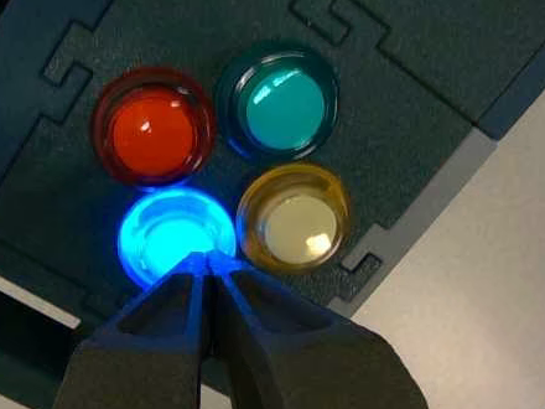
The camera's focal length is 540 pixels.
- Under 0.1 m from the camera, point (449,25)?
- No
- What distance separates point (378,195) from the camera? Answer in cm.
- ~16.0 cm
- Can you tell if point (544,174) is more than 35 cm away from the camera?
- No
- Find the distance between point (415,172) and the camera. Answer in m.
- ~0.160 m
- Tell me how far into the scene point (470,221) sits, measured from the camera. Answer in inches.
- ~8.9 in
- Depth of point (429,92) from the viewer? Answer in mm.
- ~151 mm
